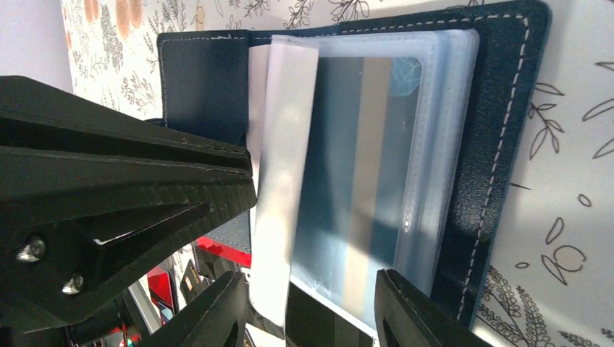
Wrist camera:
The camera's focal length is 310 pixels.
- Can you measure the point at (478, 303) to the light blue card seen at (348, 160)? Measure in centimeters.
- 5.5 cm
- From where this photo was taken, how far away is the light blue card seen at (348, 160)? Measure in centimeters.
- 9.6 cm
- What depth does the camera see the point at (179, 221) at? Measure in centimeters.
- 11.0 cm
- In this image, is the point at (478, 303) over 5.7 cm away from the camera?
- yes
- please estimate depth for the point at (528, 67)
Measure in centimeters.
- 6.8 cm
